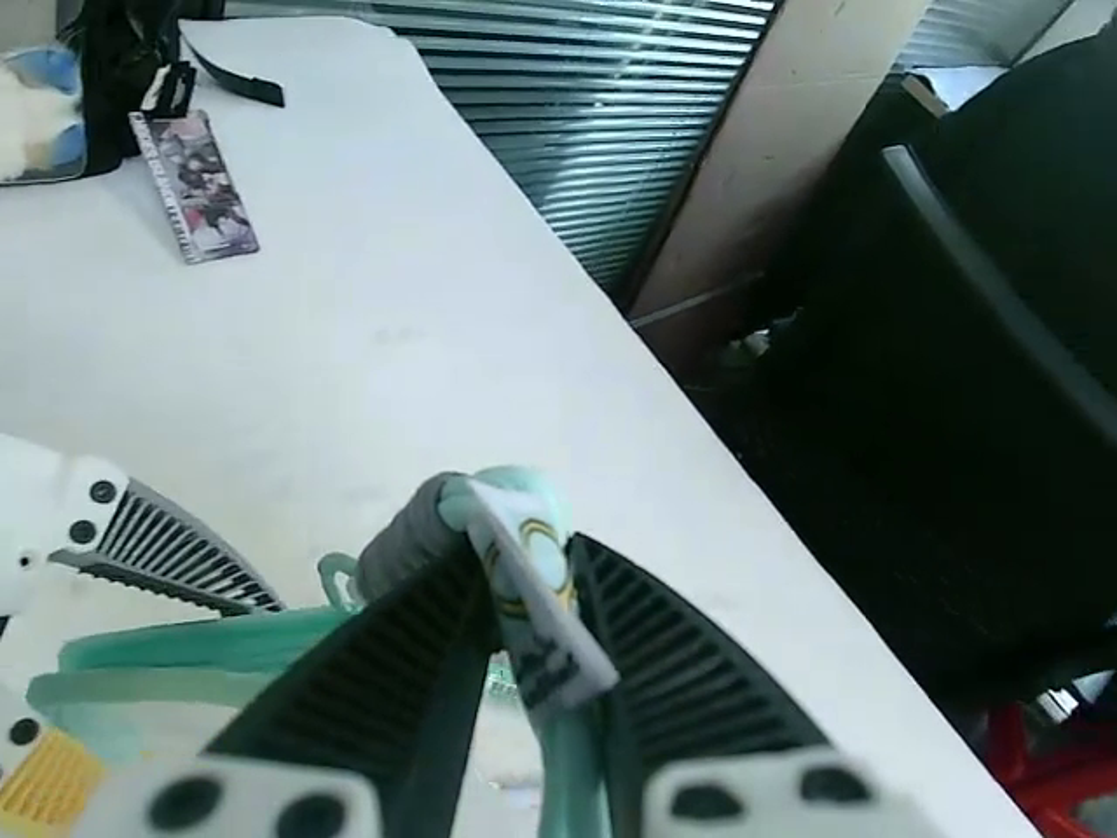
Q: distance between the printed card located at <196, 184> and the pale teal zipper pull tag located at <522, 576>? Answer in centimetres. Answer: 48.5
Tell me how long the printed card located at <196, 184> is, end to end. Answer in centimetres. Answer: 9.4
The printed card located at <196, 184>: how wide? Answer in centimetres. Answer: 4.5
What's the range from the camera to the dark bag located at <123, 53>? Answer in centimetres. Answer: 45.9
